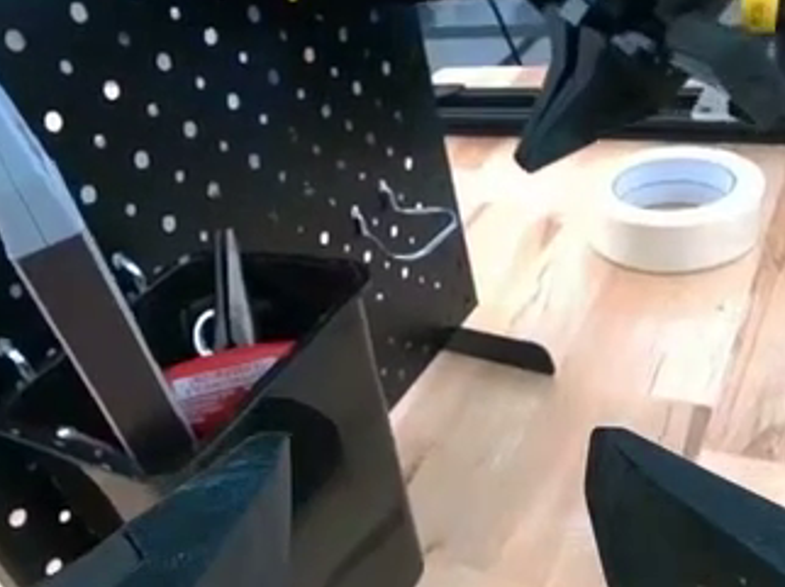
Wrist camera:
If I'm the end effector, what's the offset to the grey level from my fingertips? Left 78 mm, up 16 mm, forward 58 mm.
